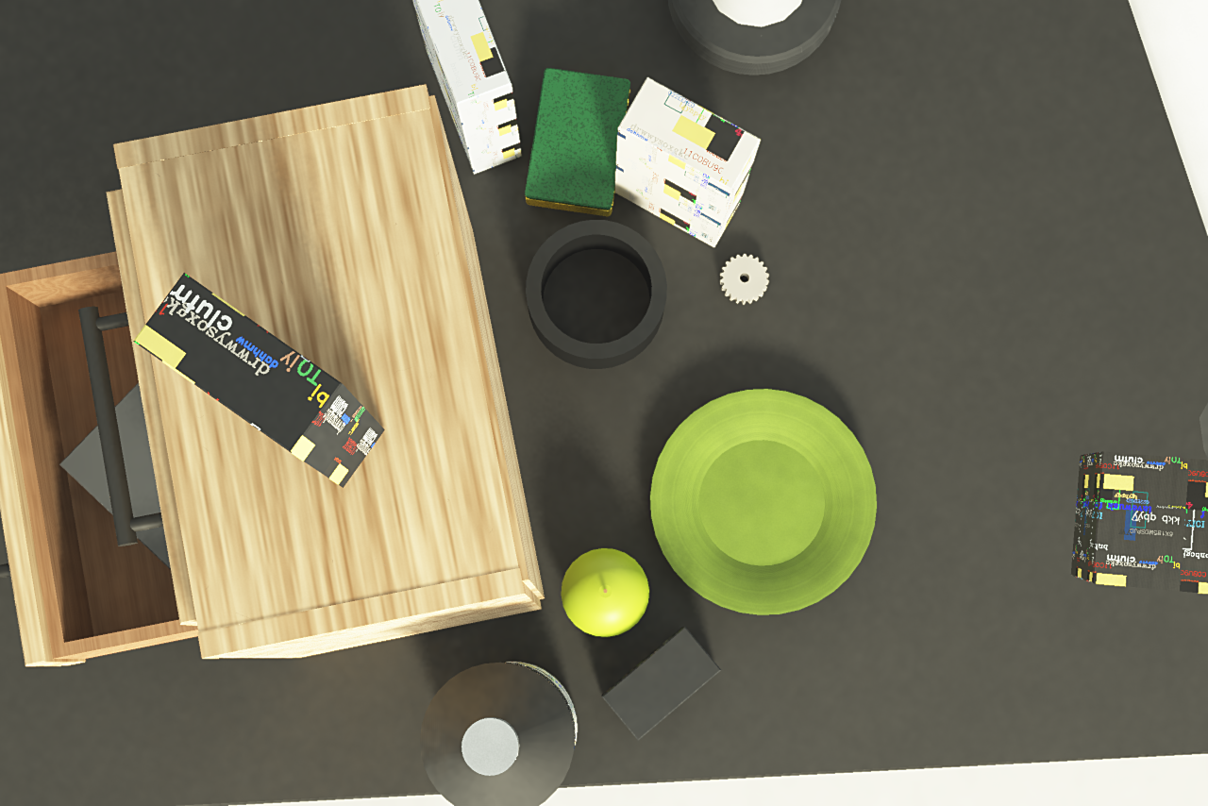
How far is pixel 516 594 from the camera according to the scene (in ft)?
3.326

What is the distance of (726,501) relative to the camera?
1355mm

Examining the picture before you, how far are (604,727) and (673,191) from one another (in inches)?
14.56

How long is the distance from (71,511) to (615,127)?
45.4cm

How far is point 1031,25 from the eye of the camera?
1.405 meters

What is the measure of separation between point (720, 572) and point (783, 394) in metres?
0.131

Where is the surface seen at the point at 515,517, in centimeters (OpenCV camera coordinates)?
(-4.6, 6.0, 101.9)

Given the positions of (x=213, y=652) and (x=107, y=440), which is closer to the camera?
(x=213, y=652)

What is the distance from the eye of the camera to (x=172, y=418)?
1.025 metres

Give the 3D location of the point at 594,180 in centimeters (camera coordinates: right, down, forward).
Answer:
(-0.7, -15.6, 136.1)

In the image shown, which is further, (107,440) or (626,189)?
(626,189)

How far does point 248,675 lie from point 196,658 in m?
0.038

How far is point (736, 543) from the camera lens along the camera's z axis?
1351 mm

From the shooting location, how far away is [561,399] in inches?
53.85

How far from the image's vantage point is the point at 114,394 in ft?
4.072

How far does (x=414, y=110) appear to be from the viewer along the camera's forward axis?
1047 mm

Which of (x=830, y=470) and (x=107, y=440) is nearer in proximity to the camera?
(x=107, y=440)

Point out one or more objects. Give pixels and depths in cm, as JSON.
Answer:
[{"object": "gear", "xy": [750, 273], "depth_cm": 137.0}]
